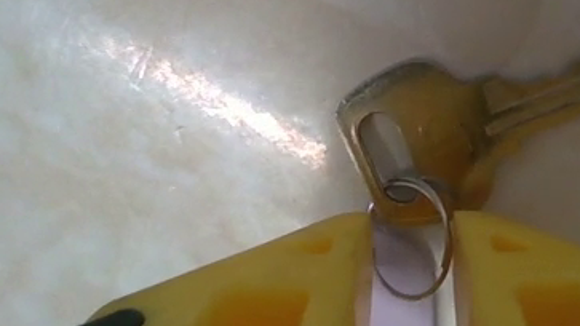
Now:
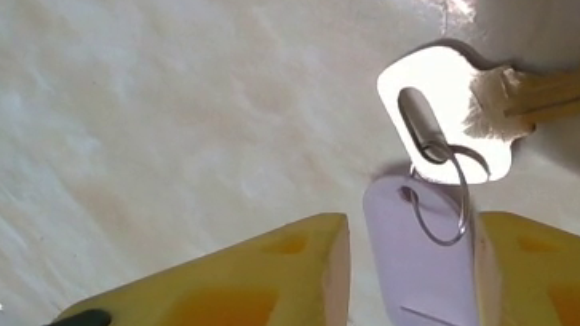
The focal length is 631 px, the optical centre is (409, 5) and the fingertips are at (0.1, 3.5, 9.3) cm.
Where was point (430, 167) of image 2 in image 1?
[393, 210]
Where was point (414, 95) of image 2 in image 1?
[379, 122]
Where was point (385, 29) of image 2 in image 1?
[347, 49]
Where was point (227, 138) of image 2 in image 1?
[109, 215]
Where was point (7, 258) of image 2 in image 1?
out of view
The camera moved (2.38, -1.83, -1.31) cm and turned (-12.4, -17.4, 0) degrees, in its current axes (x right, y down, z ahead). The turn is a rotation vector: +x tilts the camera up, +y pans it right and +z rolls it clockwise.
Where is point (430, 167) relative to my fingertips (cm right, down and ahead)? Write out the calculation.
In image 1: (393, 210)
Lens distortion: small
With the camera's turn undone = (393, 210) rotated by (12.4, 17.4, 0) degrees = (586, 71)
Shift in x = 586 - 430 = 156 px
Pixels from centre = 586 - 409 = 177 px
Depth = (focal length · move right - pixels from centre · move ahead) / shift = (631 · 2.38 - 177 · (-1.31)) / 156 = (1501.78 - (-231.87)) / 156 = 1733.65 / 156 = 11.1 cm
Right of the camera = (x - centre x) · depth / focal length = (430 - 409) · 11.1 / 631 = 0.4 cm
Down from the camera = (y - centre y) · depth / focal length = (167 - 5) · 11.1 / 631 = 2.8 cm
From the fingertips = (right, down, depth) - fingertips = (0.4, 2.8, 11.1) - (0.1, 3.5, 9.3) = (0.3, -0.7, 1.8) cm
Between the fingers? no
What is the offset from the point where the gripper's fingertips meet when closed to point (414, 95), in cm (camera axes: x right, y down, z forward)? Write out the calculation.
In image 1: (379, 122)
Lens distortion: small
With the camera's turn undone = (379, 122) rotated by (12.4, 17.4, 0) degrees = (574, -15)
Shift in x = 574 - 414 = 160 px
Pixels from centre = 574 - 409 = 165 px
Depth = (focal length · move right - pixels from centre · move ahead) / shift = (631 · 2.38 - 165 · (-1.31)) / 160 = (1501.78 - (-216.15)) / 160 = 1717.93 / 160 = 10.7 cm
Right of the camera = (x - centre x) · depth / focal length = (414 - 409) · 10.7 / 631 = 0.1 cm
Down from the camera = (y - centre y) · depth / focal length = (95 - 5) · 10.7 / 631 = 1.5 cm
From the fingertips = (right, down, depth) - fingertips = (0.1, 1.5, 10.7) - (0.1, 3.5, 9.3) = (0.0, -2.0, 1.4) cm
Between the fingers? no
